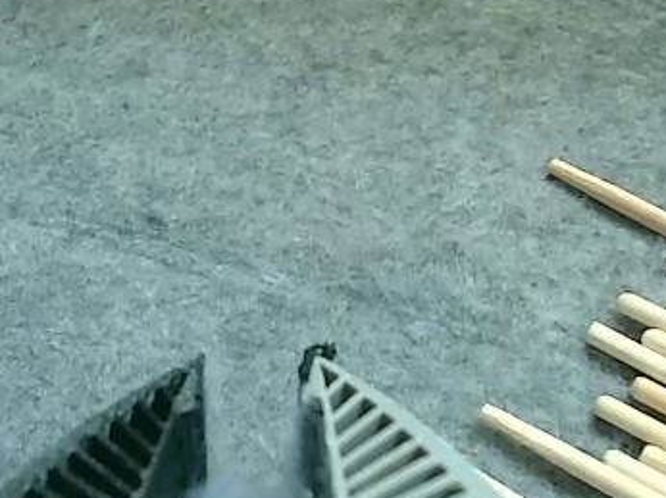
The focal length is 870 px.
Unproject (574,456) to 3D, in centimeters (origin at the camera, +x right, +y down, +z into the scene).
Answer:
(5.3, 4.6, 20.0)

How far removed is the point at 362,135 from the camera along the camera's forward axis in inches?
10.42

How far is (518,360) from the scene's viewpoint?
0.723 feet

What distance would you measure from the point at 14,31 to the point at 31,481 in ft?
0.767

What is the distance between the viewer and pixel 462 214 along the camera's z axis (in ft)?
0.810

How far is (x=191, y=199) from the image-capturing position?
251 mm

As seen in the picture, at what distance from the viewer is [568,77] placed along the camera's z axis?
0.277m

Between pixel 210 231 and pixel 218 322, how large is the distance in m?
0.030

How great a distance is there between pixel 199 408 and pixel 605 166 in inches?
6.39

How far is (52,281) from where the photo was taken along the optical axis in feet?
0.770

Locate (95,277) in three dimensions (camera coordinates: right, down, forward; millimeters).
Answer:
(-66, 8, 236)

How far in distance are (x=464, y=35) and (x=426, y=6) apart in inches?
0.75

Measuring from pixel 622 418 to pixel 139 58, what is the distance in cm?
18.4

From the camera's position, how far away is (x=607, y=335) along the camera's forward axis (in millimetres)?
219

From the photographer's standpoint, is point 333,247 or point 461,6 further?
point 461,6

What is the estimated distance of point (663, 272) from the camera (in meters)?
0.235

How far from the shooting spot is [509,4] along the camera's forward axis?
297 millimetres

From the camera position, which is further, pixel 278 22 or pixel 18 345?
pixel 278 22

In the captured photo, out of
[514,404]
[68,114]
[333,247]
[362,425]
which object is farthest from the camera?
[68,114]

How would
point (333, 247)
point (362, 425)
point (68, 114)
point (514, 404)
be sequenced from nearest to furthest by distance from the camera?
point (362, 425) < point (514, 404) < point (333, 247) < point (68, 114)

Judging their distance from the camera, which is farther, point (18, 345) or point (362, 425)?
point (18, 345)

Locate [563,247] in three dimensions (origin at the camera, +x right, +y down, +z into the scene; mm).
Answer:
(60, -1, 240)

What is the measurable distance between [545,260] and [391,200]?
4.4cm
